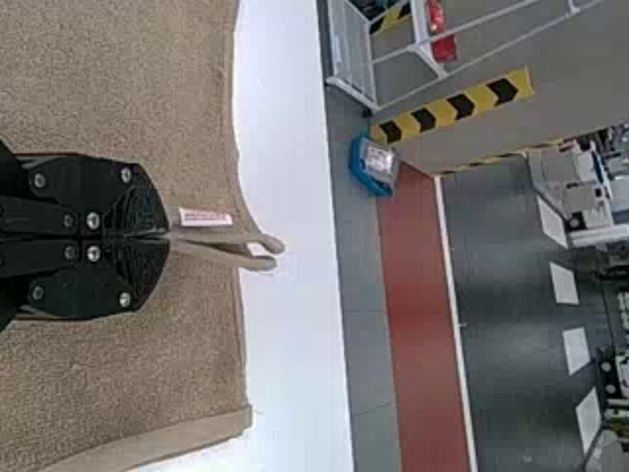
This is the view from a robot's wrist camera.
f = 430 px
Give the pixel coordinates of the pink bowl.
No pink bowl in view, so I can't say.
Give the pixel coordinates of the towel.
(105, 89)
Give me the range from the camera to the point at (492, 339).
Roughly 3.43 metres.
